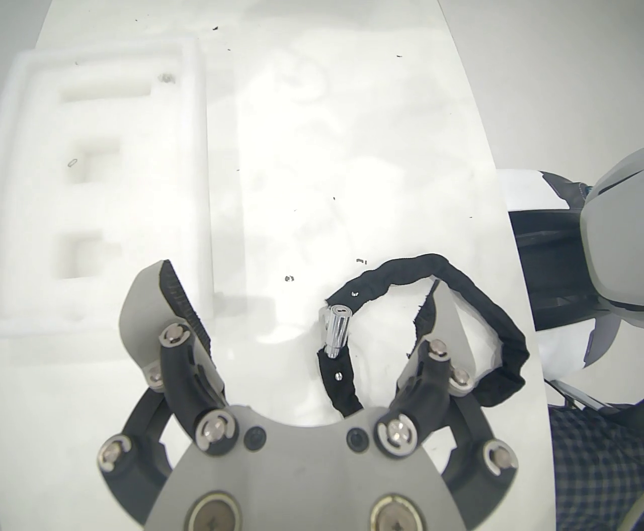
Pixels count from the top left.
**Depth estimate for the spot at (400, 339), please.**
0.25 m.

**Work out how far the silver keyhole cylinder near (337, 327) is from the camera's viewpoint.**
0.21 m.

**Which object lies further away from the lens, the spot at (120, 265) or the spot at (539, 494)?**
The spot at (539, 494).

